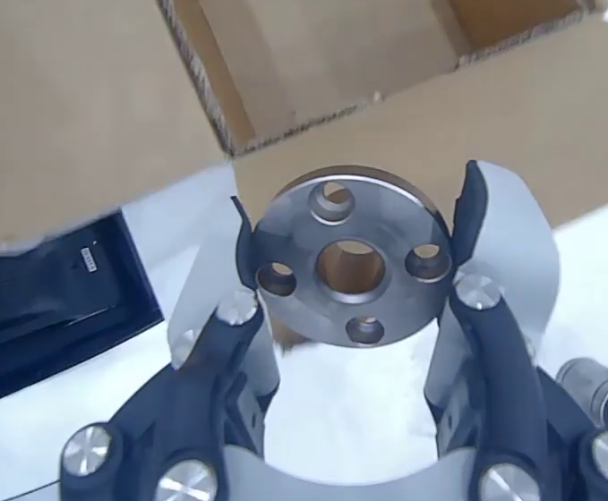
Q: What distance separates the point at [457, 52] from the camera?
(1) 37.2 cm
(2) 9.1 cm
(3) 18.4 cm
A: 1
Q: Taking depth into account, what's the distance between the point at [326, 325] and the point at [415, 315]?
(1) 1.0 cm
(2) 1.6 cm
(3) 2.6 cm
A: 3
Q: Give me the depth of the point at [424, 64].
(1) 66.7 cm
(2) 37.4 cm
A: 2
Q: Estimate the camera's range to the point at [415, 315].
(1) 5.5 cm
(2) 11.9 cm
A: 2
